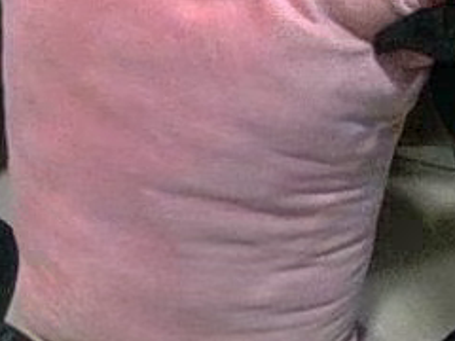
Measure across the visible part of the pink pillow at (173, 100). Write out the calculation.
Actual size ≈ 22.8 cm
Opposite edges: (4, 65), (394, 147)
Size in pixels = √((394 - 4)² + (147 - 65)²) = 399 px
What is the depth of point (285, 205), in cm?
43.4
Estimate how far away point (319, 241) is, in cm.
46.4
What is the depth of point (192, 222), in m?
0.447
